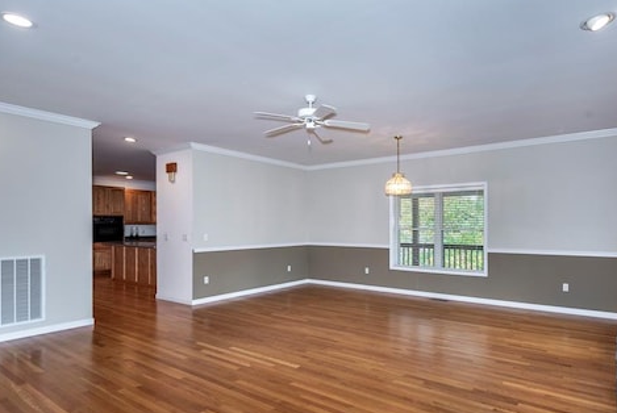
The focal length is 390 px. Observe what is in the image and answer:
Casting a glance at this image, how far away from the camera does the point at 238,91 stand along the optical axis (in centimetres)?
388

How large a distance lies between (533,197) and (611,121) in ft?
4.77

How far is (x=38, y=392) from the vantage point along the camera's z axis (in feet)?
10.5

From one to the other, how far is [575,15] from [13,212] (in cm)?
557

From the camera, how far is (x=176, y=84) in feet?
12.3

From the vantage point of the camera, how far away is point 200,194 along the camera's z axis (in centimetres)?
656

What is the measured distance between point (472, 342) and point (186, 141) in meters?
4.92

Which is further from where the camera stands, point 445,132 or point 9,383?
point 445,132

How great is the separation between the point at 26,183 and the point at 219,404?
3578 millimetres

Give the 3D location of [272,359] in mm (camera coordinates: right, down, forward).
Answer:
(-337, 1506, 3827)

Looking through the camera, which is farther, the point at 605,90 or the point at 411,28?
the point at 605,90

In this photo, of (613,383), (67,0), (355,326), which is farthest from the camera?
(355,326)

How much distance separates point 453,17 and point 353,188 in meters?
5.50

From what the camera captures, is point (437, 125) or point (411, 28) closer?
point (411, 28)

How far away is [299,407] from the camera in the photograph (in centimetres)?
281

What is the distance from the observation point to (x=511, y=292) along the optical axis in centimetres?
585

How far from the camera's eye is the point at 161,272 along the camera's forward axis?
6966 mm

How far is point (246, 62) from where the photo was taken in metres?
3.20

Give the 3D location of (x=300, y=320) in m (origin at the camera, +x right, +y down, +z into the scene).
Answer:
(-0.09, 1.57, 5.36)

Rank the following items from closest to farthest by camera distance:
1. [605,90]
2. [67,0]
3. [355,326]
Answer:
[67,0]
[605,90]
[355,326]

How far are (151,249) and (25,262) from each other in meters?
3.56

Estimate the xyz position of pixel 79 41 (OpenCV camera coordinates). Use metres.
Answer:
(-1.56, -1.13, 2.96)

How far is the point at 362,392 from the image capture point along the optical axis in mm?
3004
